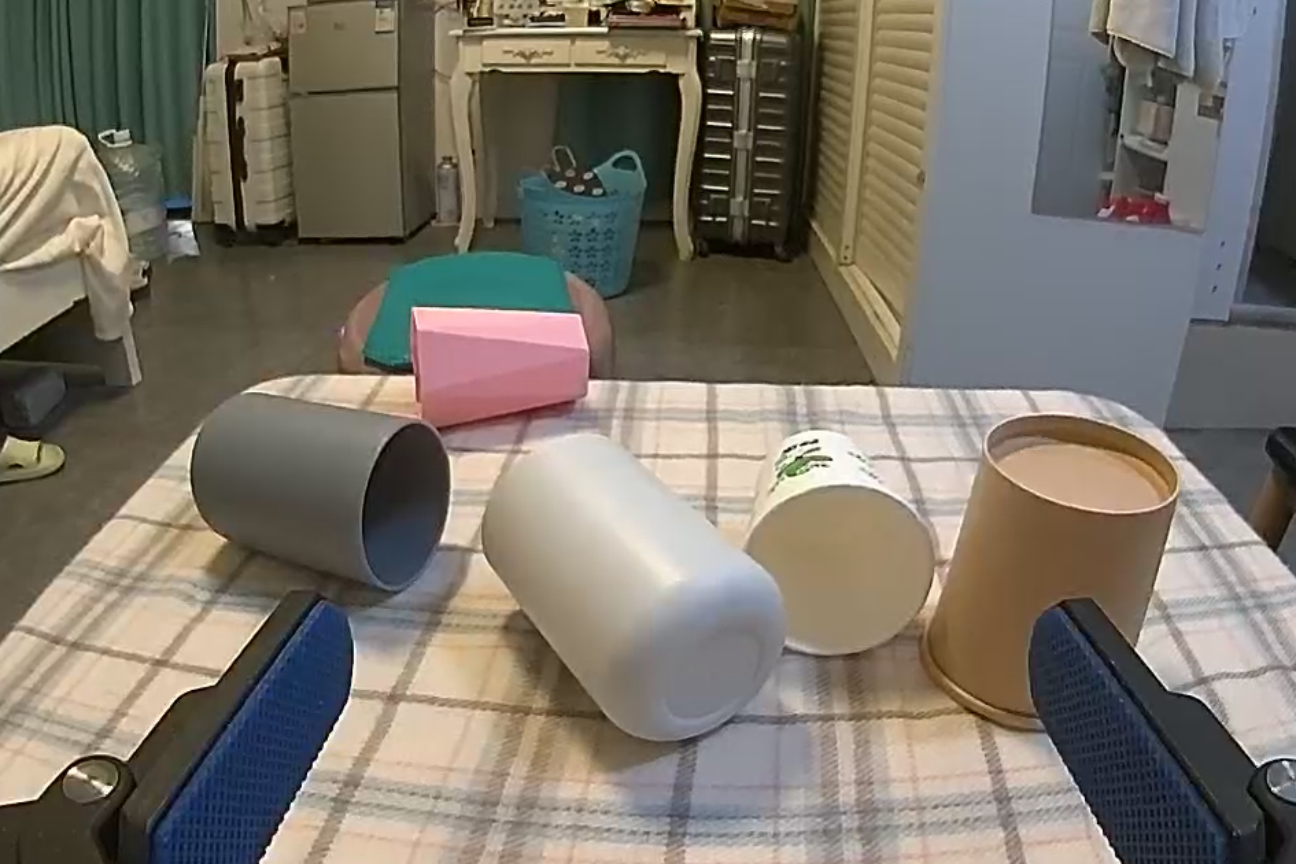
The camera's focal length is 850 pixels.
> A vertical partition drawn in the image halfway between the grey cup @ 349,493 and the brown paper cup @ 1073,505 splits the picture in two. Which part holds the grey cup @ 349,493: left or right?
Left.
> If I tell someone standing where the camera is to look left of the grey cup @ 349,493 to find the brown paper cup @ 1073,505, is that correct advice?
No.
